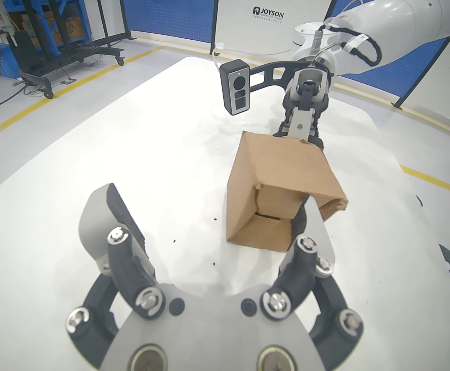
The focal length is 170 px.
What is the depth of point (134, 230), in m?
0.089
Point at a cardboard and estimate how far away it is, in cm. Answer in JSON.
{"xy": [274, 174], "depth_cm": 12.0}
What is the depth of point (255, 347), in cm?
4.8
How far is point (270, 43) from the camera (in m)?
2.260
